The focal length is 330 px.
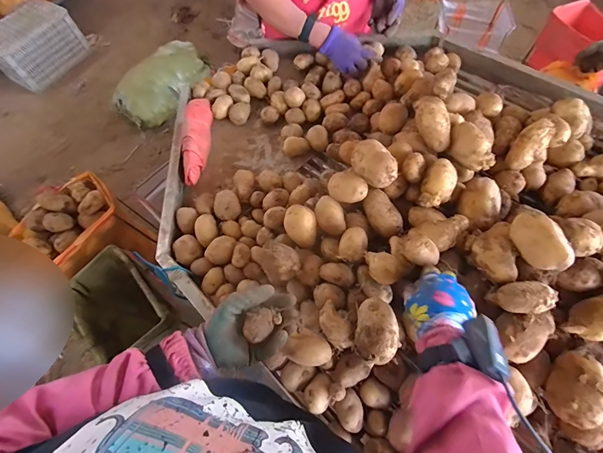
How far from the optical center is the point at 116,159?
2.157 m

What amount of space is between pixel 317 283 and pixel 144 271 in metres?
0.596

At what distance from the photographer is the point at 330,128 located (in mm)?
860

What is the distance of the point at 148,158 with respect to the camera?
203.3 cm

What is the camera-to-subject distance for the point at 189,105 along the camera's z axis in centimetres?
91.0

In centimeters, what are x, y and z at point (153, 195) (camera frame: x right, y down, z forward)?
(-50.2, -10.3, 110.3)

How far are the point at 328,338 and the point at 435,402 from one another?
0.766 ft

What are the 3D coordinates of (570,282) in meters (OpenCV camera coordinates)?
(0.436, 0.091, 0.527)

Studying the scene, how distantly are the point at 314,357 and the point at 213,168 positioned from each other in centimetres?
55.5

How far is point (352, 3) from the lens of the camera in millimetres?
923

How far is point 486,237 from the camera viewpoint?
556 millimetres

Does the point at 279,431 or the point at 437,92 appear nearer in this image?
the point at 279,431

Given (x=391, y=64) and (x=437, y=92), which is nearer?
(x=437, y=92)

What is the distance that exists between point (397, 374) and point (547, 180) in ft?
1.800

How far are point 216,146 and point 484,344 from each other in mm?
792

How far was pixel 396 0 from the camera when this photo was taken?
2.970 feet

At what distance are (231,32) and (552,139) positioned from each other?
2358 millimetres

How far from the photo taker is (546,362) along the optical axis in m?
0.511

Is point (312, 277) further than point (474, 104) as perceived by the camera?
No

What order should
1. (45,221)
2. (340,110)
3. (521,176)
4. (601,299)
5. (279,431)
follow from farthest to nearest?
1. (45,221)
2. (340,110)
3. (521,176)
4. (601,299)
5. (279,431)

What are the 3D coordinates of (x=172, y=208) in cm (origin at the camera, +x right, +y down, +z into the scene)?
(-30.3, -4.3, 76.2)

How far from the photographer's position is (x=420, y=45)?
1019mm

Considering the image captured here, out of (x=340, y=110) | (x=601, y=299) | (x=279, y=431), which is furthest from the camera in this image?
(x=340, y=110)
